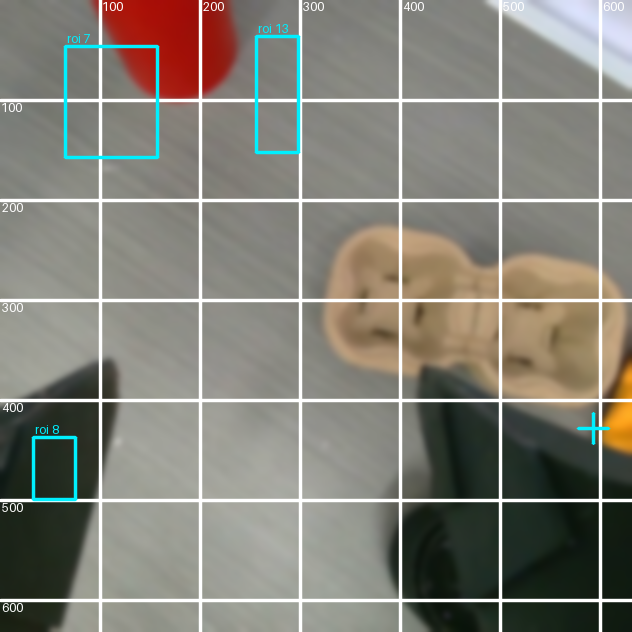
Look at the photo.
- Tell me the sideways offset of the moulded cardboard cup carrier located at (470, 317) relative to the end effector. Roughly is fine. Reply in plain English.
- Close to 14 cm to the right.
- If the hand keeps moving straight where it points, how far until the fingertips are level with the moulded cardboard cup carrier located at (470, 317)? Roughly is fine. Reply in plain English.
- 15 cm in the pointing direction.
